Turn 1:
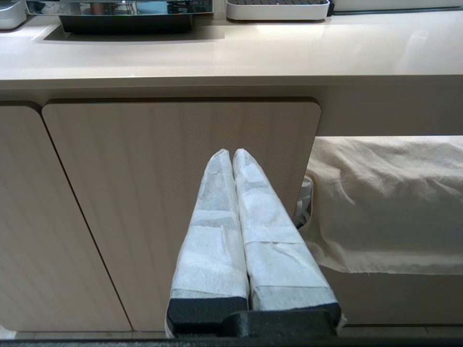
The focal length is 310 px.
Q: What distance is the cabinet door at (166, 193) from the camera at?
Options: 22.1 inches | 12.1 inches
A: 22.1 inches
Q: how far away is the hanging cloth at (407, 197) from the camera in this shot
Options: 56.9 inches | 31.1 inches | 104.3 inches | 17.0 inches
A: 31.1 inches
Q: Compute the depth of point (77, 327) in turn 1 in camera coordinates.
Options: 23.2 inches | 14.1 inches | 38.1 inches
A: 38.1 inches
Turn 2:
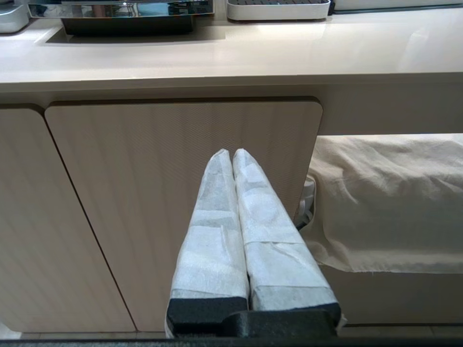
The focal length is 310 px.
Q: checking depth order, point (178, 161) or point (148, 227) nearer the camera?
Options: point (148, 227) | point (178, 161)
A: point (178, 161)
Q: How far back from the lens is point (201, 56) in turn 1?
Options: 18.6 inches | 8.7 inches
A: 18.6 inches
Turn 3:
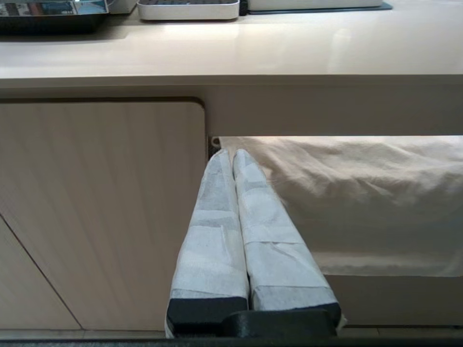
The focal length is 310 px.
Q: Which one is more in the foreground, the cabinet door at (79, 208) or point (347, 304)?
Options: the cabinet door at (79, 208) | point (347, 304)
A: the cabinet door at (79, 208)
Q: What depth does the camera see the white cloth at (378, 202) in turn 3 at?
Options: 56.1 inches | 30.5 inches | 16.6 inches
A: 30.5 inches
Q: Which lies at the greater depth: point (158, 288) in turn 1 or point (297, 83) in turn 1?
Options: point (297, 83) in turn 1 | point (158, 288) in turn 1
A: point (158, 288) in turn 1
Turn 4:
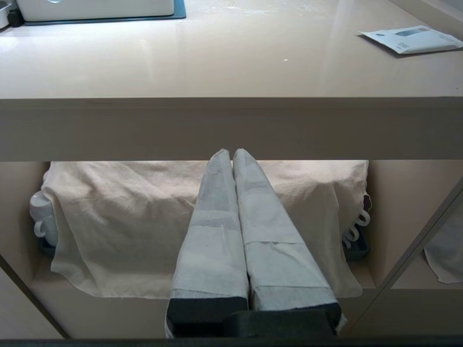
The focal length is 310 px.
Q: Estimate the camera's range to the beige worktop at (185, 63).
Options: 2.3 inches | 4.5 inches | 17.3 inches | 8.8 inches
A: 17.3 inches
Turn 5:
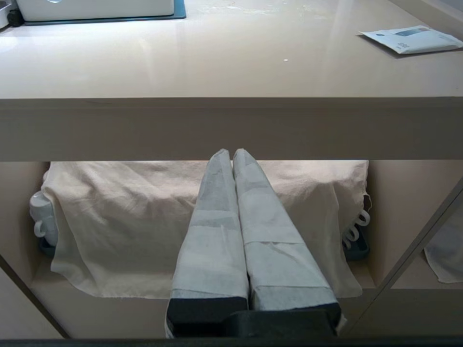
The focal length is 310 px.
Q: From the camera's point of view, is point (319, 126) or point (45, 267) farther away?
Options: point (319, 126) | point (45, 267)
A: point (45, 267)
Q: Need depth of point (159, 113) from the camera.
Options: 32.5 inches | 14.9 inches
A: 14.9 inches
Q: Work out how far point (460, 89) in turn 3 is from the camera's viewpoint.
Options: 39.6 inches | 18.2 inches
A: 18.2 inches
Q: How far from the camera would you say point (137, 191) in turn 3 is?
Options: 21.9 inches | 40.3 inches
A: 21.9 inches
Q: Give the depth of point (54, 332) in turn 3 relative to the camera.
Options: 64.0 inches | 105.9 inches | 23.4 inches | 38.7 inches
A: 38.7 inches
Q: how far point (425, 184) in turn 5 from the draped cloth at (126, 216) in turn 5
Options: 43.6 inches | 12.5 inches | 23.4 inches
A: 23.4 inches
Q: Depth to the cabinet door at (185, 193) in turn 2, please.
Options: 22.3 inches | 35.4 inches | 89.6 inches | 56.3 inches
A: 22.3 inches
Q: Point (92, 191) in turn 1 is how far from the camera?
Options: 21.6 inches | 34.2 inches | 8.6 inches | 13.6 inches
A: 21.6 inches
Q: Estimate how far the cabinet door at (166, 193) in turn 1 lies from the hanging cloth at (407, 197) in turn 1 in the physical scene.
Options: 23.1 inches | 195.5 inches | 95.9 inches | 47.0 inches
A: 23.1 inches
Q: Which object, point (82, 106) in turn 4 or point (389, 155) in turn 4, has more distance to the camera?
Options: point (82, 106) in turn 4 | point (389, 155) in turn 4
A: point (389, 155) in turn 4
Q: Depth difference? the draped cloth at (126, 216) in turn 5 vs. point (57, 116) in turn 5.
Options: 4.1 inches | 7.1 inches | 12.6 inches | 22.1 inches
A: 12.6 inches
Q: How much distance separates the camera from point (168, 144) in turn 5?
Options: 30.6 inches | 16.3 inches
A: 16.3 inches
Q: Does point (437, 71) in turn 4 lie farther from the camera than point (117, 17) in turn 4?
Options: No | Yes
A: No
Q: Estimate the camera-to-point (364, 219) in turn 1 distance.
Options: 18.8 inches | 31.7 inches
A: 31.7 inches
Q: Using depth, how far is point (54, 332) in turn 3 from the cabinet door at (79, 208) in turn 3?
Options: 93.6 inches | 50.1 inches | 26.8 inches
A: 26.8 inches
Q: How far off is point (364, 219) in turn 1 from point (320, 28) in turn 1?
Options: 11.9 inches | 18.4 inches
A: 18.4 inches
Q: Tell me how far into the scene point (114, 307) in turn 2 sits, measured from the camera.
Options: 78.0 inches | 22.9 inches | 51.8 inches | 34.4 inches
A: 34.4 inches
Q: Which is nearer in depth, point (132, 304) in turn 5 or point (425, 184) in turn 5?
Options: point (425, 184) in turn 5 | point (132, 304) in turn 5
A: point (425, 184) in turn 5
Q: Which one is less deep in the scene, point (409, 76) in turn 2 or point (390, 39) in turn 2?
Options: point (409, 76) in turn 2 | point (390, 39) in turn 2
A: point (409, 76) in turn 2
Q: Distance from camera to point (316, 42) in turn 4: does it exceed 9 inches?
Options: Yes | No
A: Yes
